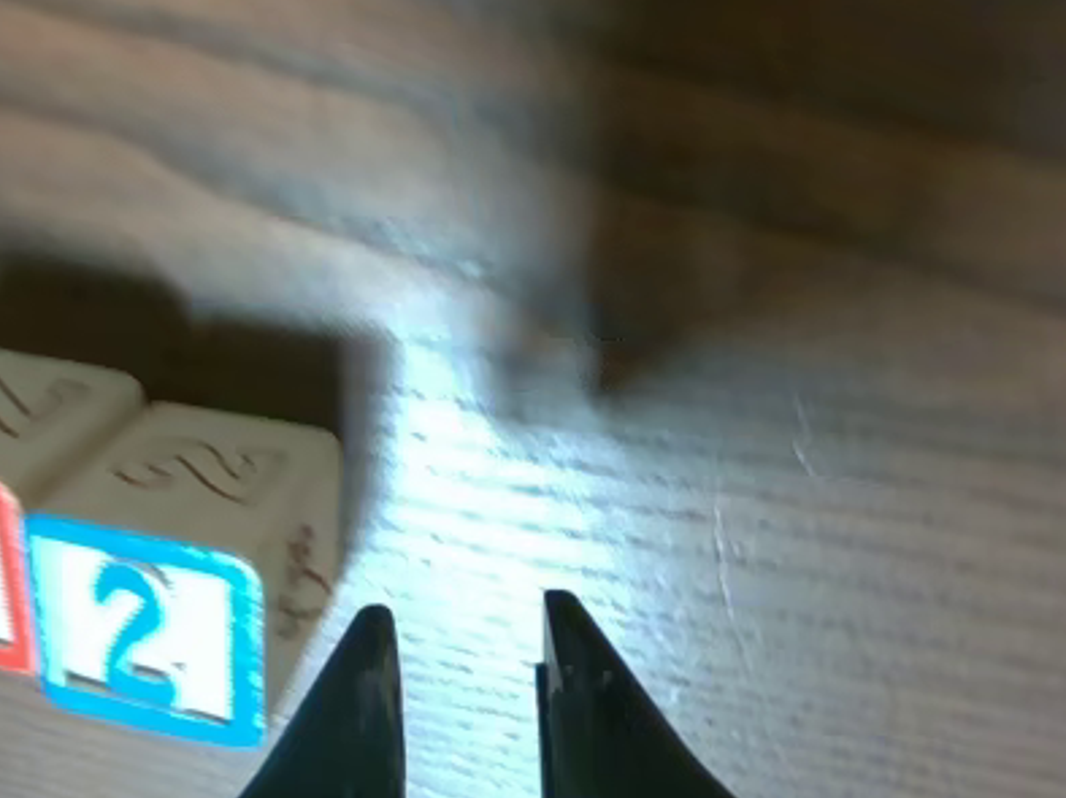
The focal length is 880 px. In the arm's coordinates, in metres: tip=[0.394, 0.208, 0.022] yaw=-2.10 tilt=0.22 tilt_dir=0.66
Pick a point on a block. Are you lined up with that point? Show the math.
Block: pixel (185, 536)
Going straight down, the gripper lands at: (488, 531)
Gap right in the picture: about -0.029 m
Gap up in the picture: about 0.012 m
Picture right, in the arm's axes = (cos(yaw), sin(yaw)) = (cos(-2.10), sin(-2.10)) = (-0.505, -0.863)
Picture up, in the arm's axes = (-sin(yaw), cos(yaw)) = (0.863, -0.505)
Move = gap right * picture right + gap up * picture up = -0.029 * (-0.505, -0.863) + 0.012 * (0.863, -0.505) = (0.025, 0.019) m
Goal = tip + move = (0.394, 0.208) + (0.025, 0.019) = (0.419, 0.227) m
Length of the move = sqrt(0.025^2 + 0.019^2) = 0.031 m
Lined up (within 0.02 m)? 0.031 >= 0.02, so no
